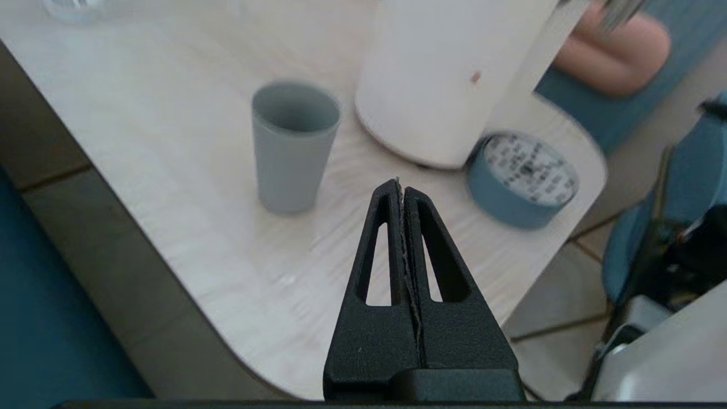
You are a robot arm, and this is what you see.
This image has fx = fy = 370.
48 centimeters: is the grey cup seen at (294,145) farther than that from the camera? No.
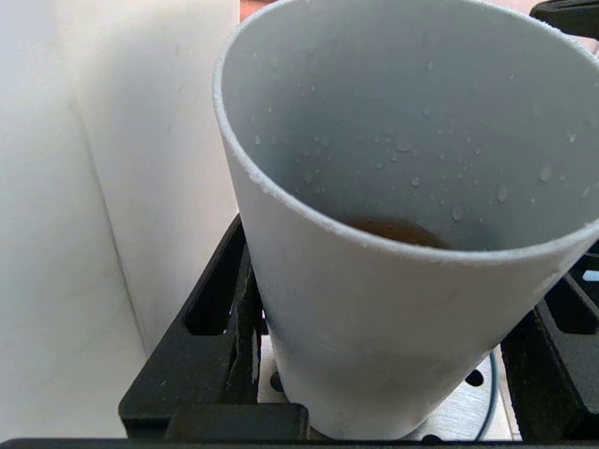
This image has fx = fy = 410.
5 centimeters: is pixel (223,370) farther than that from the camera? Yes.
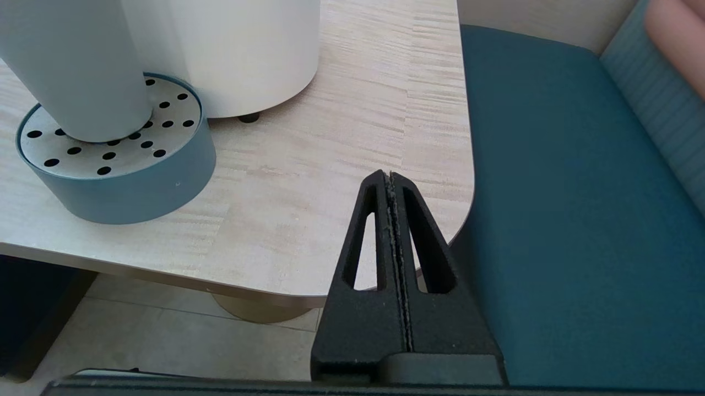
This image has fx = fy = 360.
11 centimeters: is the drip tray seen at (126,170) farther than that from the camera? Yes.
